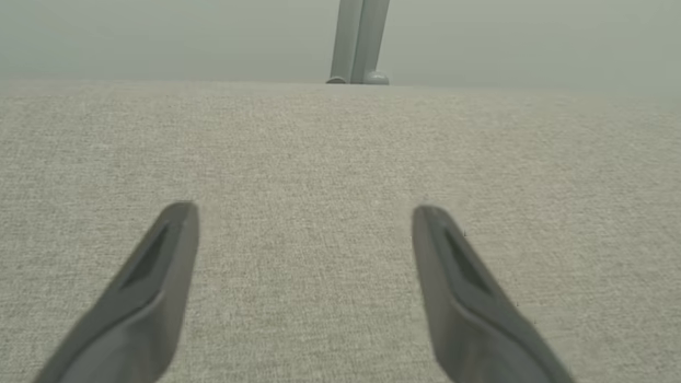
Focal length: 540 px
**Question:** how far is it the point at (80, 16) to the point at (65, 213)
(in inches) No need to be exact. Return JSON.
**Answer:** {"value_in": 19}

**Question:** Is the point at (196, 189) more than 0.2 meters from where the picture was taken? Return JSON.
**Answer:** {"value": true}

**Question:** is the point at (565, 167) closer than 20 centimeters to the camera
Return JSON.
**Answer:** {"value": false}

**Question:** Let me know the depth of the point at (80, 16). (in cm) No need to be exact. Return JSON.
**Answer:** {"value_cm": 62}

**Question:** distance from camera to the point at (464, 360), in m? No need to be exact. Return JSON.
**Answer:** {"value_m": 0.08}

